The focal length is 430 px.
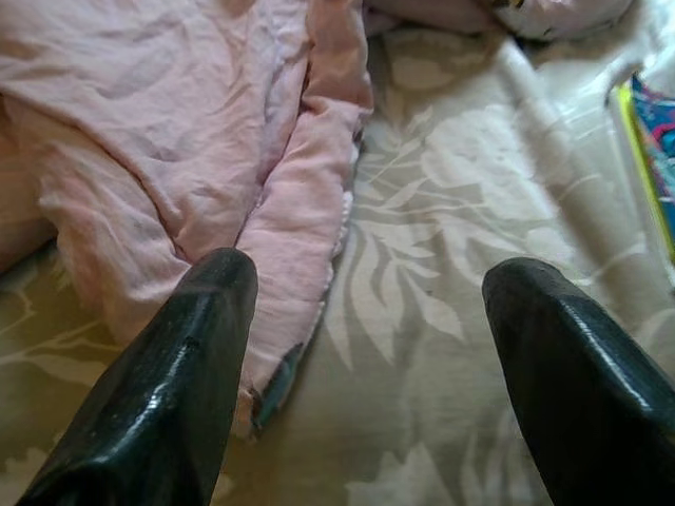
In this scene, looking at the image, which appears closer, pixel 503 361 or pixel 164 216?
pixel 503 361

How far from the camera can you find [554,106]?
1.108ft

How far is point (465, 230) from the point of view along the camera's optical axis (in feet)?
0.836

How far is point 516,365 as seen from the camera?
0.086 m

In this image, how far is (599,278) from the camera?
23.7 cm

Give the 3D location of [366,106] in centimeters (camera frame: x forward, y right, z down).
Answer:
(28.7, 2.0, -9.8)

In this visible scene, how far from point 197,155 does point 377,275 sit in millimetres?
110

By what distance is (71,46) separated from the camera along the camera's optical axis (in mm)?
210

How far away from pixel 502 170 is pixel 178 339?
0.271 metres

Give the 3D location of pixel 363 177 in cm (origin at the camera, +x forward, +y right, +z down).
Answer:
(27.8, 1.7, -4.8)

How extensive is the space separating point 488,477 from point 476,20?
1.200 ft

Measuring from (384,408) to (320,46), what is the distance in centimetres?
23.0

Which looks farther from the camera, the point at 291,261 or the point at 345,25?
the point at 345,25

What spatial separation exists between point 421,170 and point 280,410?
0.178m

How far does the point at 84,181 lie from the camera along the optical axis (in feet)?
0.568

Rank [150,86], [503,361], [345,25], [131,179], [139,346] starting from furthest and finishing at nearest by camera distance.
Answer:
1. [345,25]
2. [150,86]
3. [131,179]
4. [503,361]
5. [139,346]

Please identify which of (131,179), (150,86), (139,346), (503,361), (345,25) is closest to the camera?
(139,346)

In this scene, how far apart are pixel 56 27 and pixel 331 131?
0.497 feet

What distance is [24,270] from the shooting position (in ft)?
0.664

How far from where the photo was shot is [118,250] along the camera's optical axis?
0.166 metres

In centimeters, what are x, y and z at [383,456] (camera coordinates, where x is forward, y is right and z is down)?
(19.5, 2.2, 9.5)

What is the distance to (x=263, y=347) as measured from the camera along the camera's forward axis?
17.6 cm

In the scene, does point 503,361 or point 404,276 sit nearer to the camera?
point 503,361
